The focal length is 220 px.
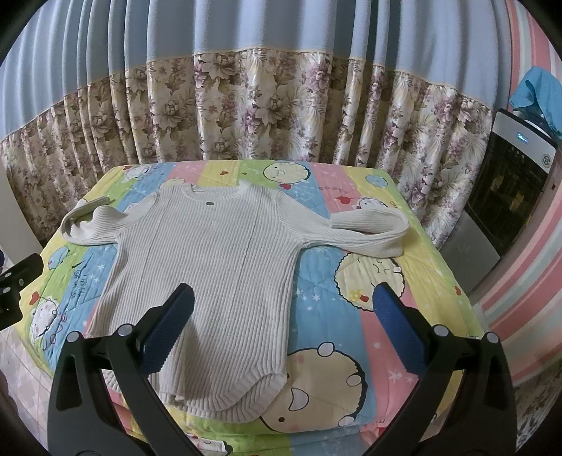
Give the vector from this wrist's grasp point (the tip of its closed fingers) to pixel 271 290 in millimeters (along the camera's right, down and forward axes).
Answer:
(-17, 67, 199)

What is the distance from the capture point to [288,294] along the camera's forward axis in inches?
12.78

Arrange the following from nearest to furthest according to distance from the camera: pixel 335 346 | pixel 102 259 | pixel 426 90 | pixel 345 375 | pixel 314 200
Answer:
pixel 345 375
pixel 335 346
pixel 102 259
pixel 314 200
pixel 426 90

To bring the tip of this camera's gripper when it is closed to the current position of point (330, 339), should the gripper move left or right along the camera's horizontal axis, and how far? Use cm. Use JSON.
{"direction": "right", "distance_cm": 6.9}

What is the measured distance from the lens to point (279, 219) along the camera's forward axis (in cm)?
46.6

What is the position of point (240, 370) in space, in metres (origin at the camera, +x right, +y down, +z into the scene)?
(-0.052, 0.187, 0.228)

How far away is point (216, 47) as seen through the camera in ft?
1.96

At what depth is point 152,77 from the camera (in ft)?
1.92

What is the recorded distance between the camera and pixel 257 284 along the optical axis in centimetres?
33.6

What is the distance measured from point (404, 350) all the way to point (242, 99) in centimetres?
92.1

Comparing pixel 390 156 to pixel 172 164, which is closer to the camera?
pixel 172 164

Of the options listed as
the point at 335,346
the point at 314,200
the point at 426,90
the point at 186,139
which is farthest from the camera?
the point at 186,139

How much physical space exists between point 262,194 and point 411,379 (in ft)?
1.62

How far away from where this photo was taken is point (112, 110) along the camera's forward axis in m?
0.67

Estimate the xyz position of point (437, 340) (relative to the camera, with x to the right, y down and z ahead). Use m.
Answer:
(0.057, 0.043, 0.056)

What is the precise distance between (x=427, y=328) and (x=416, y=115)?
3.164 feet

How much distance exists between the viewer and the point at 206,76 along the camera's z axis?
65.7 cm

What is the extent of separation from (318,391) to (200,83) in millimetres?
953

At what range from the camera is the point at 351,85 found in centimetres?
65.8

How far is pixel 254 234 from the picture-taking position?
0.43m

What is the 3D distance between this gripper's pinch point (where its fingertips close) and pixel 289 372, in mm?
190

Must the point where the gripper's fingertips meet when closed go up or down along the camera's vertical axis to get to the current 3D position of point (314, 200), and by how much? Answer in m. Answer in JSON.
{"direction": "up", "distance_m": 0.097}

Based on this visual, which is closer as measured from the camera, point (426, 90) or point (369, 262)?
point (369, 262)

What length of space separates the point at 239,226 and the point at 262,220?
52 millimetres

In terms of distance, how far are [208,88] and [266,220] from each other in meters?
0.62

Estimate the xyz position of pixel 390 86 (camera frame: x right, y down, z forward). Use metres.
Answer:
(0.439, -0.553, 0.662)

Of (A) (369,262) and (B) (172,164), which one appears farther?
(B) (172,164)
